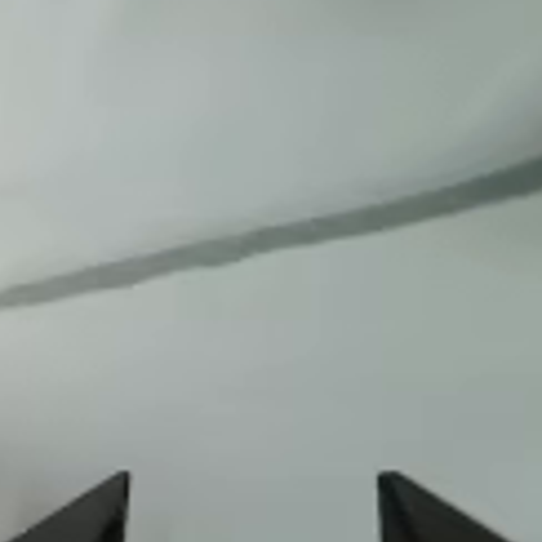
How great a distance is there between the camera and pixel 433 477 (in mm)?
282

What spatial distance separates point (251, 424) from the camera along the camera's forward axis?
33.3 cm

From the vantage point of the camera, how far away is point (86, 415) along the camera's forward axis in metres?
0.400

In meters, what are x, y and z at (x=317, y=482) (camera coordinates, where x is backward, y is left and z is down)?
(-0.315, -0.014, 0.066)

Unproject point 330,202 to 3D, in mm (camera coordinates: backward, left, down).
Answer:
(-291, -17, -20)

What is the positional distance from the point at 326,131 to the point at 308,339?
0.208 feet

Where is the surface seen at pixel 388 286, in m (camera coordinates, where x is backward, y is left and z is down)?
(-0.282, -0.033, 0.004)

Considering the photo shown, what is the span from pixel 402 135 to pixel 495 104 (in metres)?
0.029

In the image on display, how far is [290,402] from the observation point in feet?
1.043

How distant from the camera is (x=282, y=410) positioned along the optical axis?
0.321 metres

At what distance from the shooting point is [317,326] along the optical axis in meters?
0.304

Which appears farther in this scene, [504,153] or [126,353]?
[126,353]

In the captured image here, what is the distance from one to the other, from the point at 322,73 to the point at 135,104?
8.3cm

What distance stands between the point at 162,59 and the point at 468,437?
152 mm

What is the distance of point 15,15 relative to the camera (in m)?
0.379

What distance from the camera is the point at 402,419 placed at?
288 millimetres

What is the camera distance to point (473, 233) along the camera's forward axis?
0.853ft

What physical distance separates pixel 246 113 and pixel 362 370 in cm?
8.4

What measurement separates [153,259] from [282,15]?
0.103 meters

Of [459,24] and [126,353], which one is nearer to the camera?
[459,24]

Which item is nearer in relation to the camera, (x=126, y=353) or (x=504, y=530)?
(x=504, y=530)
